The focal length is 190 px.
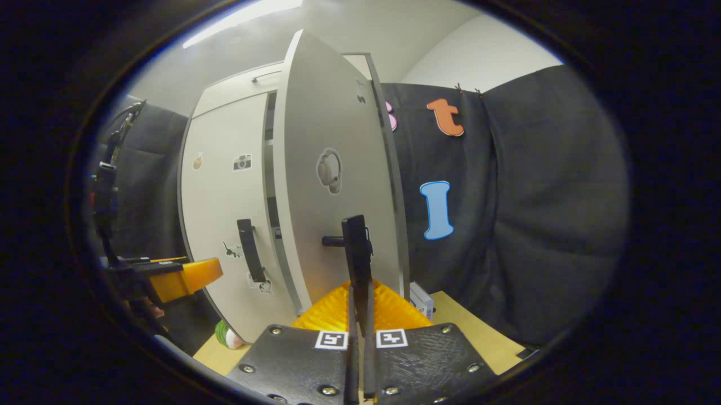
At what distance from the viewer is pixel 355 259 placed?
125mm

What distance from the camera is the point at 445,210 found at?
0.786 meters

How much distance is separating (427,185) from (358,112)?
61.5 centimetres

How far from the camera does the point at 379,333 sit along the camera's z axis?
0.216 ft

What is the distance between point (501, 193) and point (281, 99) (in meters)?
1.043

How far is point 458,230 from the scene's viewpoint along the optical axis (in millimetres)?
799

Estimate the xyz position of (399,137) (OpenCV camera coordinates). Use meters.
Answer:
(0.171, -0.359, 0.750)

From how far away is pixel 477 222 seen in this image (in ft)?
2.590

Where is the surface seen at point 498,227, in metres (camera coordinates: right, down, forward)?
(0.760, 0.128, 0.787)

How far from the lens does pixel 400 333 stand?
0.208ft

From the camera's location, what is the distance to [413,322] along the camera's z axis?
0.258ft

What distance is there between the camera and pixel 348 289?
122mm

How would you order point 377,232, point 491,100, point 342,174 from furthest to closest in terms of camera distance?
point 491,100 > point 377,232 > point 342,174

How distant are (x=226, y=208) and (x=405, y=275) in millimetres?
371

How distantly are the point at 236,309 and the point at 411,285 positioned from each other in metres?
0.572

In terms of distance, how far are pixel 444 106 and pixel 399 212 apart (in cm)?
81.8

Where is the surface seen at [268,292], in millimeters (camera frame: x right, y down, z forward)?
(-197, 203, 303)

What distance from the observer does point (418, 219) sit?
0.793 metres

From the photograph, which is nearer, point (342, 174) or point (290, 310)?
point (342, 174)

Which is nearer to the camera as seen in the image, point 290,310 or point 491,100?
point 290,310

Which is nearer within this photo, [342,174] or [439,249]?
[342,174]

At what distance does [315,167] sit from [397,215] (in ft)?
0.670

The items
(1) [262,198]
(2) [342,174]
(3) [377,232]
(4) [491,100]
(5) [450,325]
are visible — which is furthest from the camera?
(4) [491,100]
